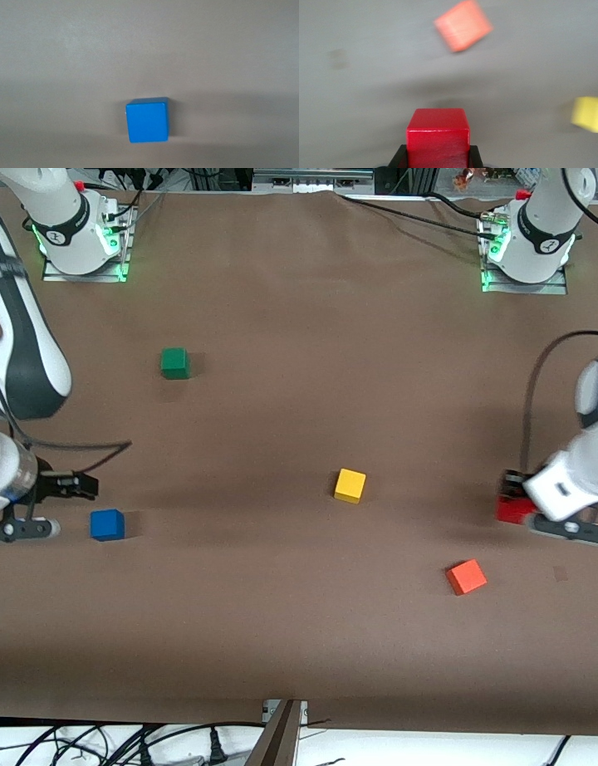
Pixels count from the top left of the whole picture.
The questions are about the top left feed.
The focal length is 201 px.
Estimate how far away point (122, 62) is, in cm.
28.1
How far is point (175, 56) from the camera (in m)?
0.276
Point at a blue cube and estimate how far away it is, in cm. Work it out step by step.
Position in the image: (147, 121)
Edges: (126, 121), (168, 119)
Apparent span = sqrt((168 - 126)**2 + (121 - 119)**2) = 42 px
True span ~ 5.2 cm
Distance from the camera = focal length * true span / apparent span = 201 * 5.2 / 42 = 24.9 cm
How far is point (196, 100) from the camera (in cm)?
28.9
